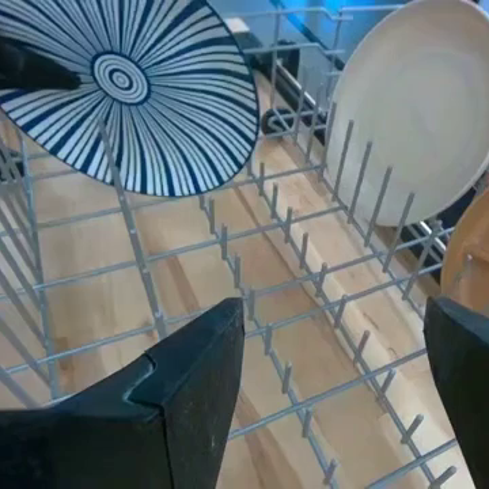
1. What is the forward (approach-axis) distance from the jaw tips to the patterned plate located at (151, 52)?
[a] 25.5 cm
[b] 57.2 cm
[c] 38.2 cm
a
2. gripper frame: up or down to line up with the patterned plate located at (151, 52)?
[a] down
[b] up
b
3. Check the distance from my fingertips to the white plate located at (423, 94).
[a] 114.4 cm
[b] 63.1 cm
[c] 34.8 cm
c
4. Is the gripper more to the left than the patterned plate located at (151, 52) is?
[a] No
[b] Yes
a
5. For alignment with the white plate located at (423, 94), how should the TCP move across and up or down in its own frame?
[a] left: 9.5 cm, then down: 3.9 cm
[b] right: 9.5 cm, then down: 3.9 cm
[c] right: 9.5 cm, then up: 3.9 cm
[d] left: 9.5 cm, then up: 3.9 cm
c
